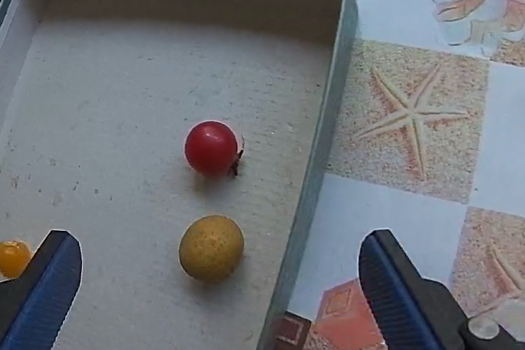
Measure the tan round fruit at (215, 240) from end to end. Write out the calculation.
Physical size ≈ 2.8 cm
Edge pixels: (196, 278), (227, 217)
Apparent size = √((227 - 196)² + (278 - 217)²) = 68 px
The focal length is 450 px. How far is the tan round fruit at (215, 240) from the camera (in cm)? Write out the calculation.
Depth = focal length × physical size / apparent size = 450 × 2.8 / 68 = 18.5 cm
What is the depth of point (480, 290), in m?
0.149
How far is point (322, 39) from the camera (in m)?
0.201
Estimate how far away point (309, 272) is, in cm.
17.9
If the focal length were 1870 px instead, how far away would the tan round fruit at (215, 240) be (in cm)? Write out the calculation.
Depth = focal length × physical size / apparent size = 1870 × 2.8 / 68 = 77.0 cm
